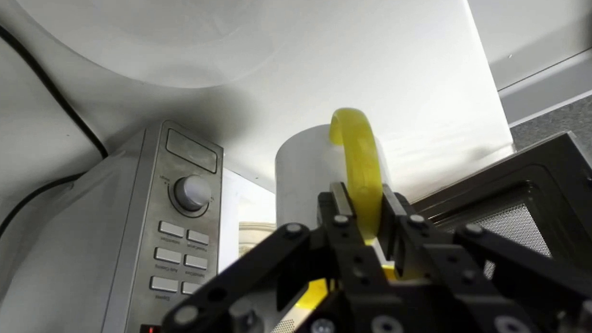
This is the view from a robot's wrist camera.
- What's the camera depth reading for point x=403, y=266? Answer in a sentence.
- The distance from the camera to point x=403, y=266 is 13.0cm.
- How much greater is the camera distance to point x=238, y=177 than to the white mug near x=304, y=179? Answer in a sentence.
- The extra depth of point x=238, y=177 over the white mug near x=304, y=179 is 22.3cm.
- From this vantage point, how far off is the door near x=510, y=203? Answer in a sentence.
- The door near x=510, y=203 sits 46.6cm from the camera.
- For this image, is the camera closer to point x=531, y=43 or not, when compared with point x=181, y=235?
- no
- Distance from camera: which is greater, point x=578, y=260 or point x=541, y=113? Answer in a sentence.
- Given point x=578, y=260 and point x=541, y=113, the farther one from the lens is point x=541, y=113.
